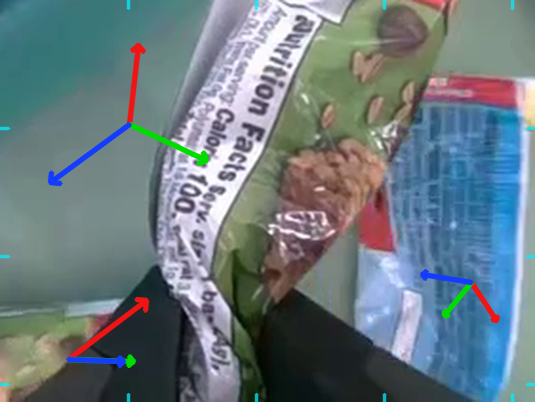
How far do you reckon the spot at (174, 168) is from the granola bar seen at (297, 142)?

Best guess: 0.7 in.

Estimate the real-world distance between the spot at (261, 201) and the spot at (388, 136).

I'd say 0.9 in.

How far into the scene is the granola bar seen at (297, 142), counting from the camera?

Looks like 3.3 in.

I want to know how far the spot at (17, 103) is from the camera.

It's roughly 6.0 in from the lens.

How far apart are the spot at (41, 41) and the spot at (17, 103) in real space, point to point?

The distance is about 0.7 in.

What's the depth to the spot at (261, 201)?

Maybe 3.3 in.

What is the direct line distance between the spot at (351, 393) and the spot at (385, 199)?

About 3.8 in, straight-line.

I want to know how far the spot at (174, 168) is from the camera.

Maybe 3.3 in.

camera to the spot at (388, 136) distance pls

Roughly 3.6 in from the viewpoint.

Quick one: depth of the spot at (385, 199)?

6.2 in, roughly.

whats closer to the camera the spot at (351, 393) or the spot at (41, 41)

The closer one is the spot at (351, 393).

